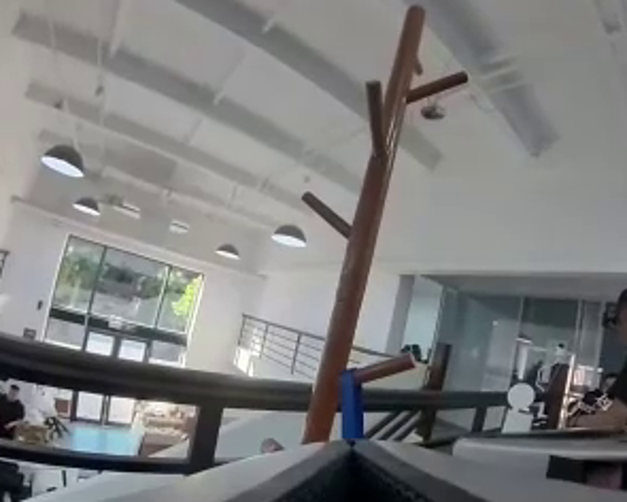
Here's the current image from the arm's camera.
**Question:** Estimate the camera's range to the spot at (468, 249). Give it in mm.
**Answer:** 3605 mm.

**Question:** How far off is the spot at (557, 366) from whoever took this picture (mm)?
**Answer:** Its depth is about 2255 mm.

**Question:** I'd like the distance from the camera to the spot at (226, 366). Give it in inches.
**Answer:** Roughly 242.3 in from the viewpoint.

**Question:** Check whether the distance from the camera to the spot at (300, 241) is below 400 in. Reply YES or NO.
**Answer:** YES

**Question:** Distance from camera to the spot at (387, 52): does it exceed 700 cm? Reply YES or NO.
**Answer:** NO

